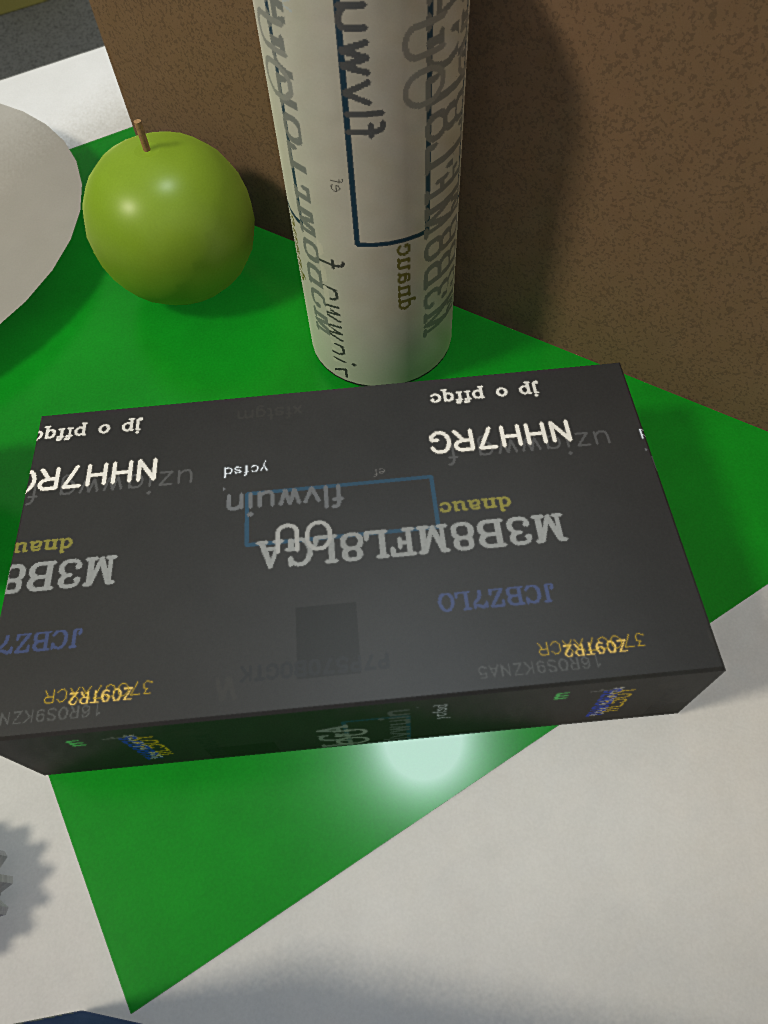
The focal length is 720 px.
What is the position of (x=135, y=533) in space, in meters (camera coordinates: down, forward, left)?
(0.006, 0.193, 0.067)

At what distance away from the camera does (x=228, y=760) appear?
0.650 ft

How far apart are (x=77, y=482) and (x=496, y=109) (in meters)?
0.164

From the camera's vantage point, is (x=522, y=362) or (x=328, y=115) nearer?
(x=328, y=115)

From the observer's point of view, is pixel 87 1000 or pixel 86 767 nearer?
pixel 87 1000

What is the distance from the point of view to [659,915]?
175 mm

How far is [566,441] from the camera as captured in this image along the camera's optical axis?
20.3cm

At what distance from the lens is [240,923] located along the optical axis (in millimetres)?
178

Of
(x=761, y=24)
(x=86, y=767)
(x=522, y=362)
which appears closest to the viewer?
(x=761, y=24)

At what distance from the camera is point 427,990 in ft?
0.556

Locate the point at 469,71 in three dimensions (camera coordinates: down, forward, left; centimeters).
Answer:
(-12.8, 20.9, -2.5)

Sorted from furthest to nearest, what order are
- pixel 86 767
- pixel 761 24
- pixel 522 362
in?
pixel 522 362 > pixel 86 767 > pixel 761 24

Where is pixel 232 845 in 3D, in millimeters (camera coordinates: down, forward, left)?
(87, 187, 40)

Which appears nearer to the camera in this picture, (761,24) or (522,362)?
(761,24)

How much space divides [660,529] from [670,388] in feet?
0.299

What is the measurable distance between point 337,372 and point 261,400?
5.3 centimetres

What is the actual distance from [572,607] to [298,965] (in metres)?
0.109

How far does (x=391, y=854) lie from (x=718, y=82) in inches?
8.27

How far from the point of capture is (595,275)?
238 millimetres

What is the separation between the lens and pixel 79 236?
0.318m

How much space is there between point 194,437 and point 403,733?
0.102 metres

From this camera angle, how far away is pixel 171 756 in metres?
0.192

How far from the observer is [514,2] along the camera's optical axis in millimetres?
188
